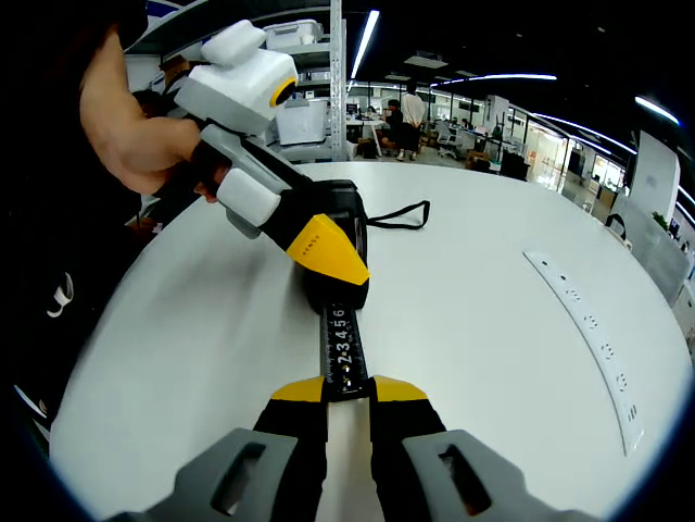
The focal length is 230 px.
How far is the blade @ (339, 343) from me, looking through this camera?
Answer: 13.4 cm
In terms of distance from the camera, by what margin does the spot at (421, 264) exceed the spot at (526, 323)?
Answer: 6.6 cm
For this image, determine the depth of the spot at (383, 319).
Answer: 17.1 cm
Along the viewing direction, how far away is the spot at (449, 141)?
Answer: 421.8 cm
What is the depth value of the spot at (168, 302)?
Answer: 17.6 cm
